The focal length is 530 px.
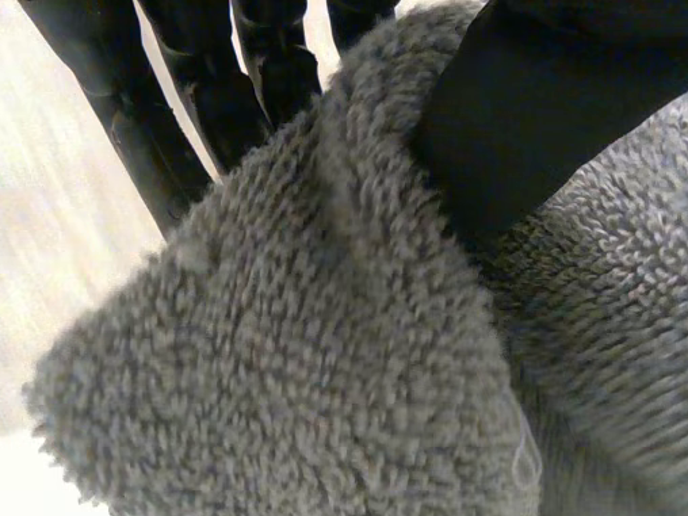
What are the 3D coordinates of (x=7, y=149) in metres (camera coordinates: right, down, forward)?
(-0.338, -0.109, 0.531)

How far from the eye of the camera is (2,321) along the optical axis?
0.531 m

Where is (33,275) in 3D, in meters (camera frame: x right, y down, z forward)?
(-0.317, 0.018, 0.541)

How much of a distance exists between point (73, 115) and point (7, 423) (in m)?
0.321

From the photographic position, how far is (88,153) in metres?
0.559

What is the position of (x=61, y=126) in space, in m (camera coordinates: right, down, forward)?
(-0.293, -0.136, 0.549)

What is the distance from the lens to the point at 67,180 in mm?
552

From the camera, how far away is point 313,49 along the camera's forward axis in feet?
2.139

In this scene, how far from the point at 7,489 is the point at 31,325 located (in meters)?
0.158

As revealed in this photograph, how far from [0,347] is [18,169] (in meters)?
0.179

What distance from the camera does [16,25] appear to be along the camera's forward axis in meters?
0.532

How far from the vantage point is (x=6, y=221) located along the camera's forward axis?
531 mm

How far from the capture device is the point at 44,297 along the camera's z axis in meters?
0.545

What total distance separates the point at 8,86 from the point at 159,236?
20.7 cm

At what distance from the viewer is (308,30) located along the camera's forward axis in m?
0.650

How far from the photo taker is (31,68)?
53.8cm
